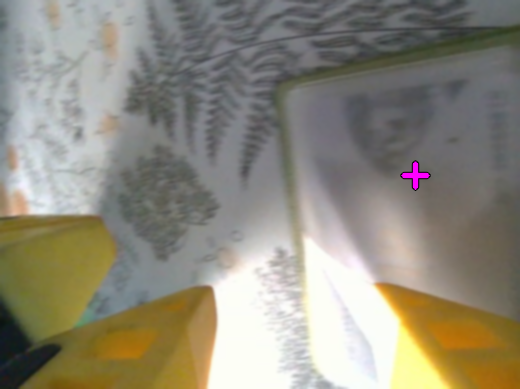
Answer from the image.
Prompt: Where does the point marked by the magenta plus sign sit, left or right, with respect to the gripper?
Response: right

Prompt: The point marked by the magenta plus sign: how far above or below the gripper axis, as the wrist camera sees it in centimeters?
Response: up: 3.1

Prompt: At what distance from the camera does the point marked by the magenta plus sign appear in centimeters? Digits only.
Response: 9.0

